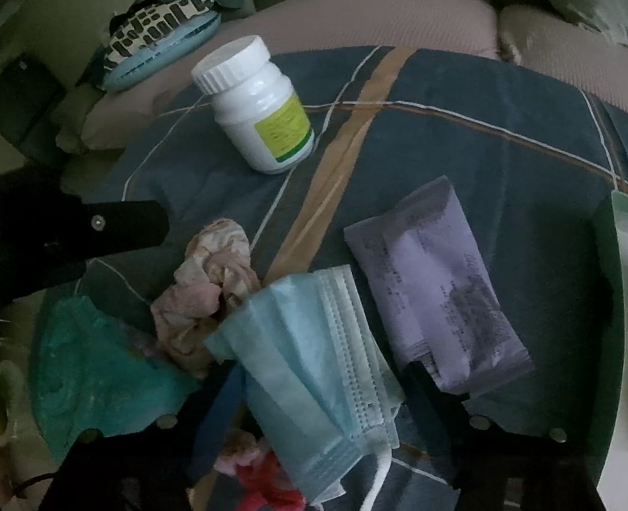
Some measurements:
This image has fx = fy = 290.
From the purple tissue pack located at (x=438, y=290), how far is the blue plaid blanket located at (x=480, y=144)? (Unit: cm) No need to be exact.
I get 12 centimeters.
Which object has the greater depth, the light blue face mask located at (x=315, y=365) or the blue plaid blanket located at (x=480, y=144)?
The blue plaid blanket, by depth.
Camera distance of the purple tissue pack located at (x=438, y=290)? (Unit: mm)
Depth: 123 millimeters.
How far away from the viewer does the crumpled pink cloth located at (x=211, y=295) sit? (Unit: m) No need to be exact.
0.15 meters or so.
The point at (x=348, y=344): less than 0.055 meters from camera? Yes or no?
no
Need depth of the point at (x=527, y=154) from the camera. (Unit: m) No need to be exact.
Around 0.15 meters.
